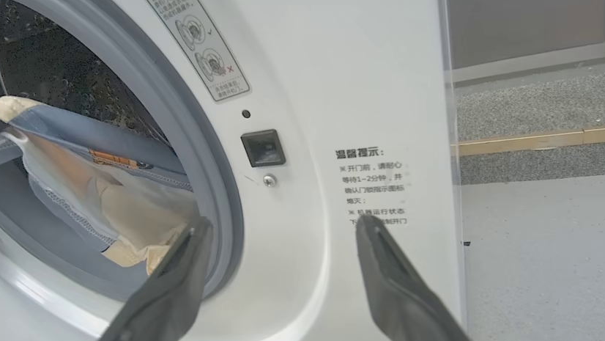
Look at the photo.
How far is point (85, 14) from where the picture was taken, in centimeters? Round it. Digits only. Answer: 19
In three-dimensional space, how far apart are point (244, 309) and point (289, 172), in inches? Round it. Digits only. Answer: 7
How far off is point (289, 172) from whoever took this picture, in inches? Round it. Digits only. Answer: 8
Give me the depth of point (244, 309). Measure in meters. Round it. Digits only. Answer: 0.32
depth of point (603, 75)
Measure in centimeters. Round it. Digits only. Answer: 88
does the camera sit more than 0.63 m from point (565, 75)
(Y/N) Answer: Y
